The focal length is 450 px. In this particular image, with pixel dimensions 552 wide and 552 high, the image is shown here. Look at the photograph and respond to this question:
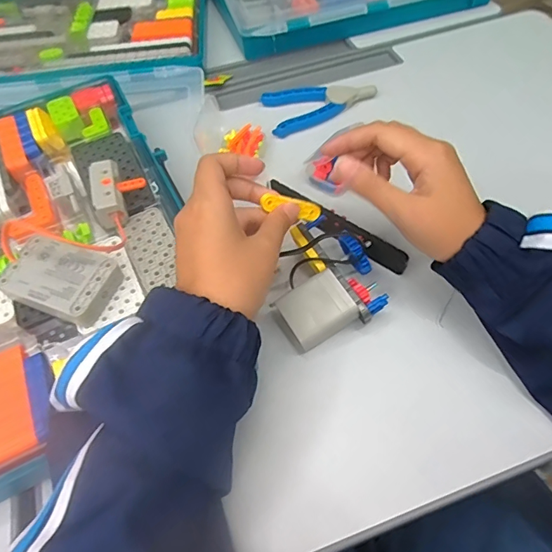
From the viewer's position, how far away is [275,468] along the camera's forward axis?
0.31 m

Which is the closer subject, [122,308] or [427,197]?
[427,197]

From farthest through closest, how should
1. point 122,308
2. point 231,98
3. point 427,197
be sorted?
1. point 231,98
2. point 122,308
3. point 427,197

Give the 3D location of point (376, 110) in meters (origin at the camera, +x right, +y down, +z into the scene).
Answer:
(0.117, -0.192, 0.525)

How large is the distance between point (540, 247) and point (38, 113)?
18.12 inches

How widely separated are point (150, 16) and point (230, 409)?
1.836 ft

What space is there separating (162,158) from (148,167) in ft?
0.08

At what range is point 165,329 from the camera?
0.25 m

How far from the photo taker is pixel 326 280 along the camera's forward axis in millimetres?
349

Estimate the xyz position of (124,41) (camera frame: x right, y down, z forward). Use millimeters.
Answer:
(-189, -293, 565)

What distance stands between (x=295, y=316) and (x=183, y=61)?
359 millimetres

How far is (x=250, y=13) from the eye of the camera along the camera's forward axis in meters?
0.57

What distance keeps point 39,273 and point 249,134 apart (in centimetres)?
25.6

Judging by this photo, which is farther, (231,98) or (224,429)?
(231,98)

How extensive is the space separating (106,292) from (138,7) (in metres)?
0.48

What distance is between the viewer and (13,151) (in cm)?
42.2

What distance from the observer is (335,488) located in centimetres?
30.9

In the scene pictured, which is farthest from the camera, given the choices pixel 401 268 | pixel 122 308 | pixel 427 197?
pixel 401 268

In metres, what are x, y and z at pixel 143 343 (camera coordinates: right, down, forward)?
(-0.073, 0.037, 0.247)

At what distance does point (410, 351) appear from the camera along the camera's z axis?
1.158 ft

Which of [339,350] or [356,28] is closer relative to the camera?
[339,350]

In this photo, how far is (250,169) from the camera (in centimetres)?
32.5

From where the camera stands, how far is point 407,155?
11.91 inches
